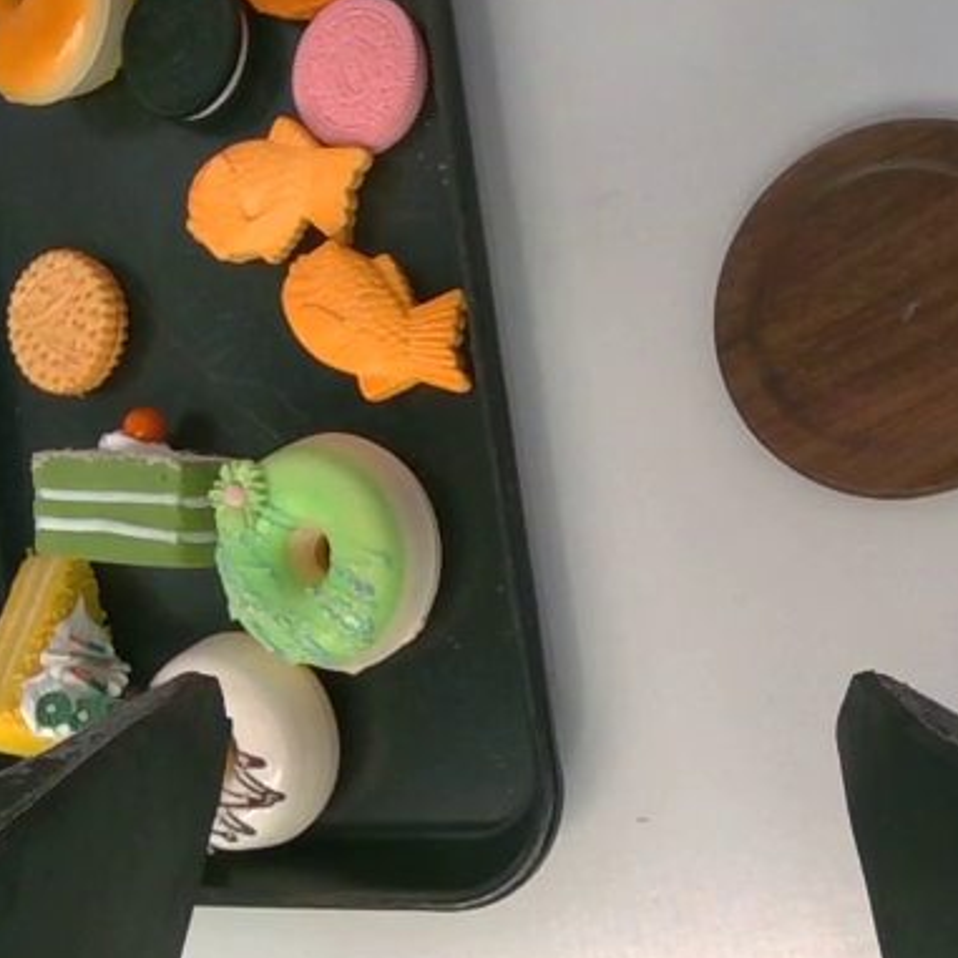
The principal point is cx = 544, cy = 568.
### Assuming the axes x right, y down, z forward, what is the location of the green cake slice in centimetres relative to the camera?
(-13.1, -1.8, 33.6)

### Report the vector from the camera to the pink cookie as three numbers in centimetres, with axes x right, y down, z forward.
(-5.3, -14.9, 31.2)

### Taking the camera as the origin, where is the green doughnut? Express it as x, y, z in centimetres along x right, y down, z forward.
(-6.1, -1.6, 30.4)

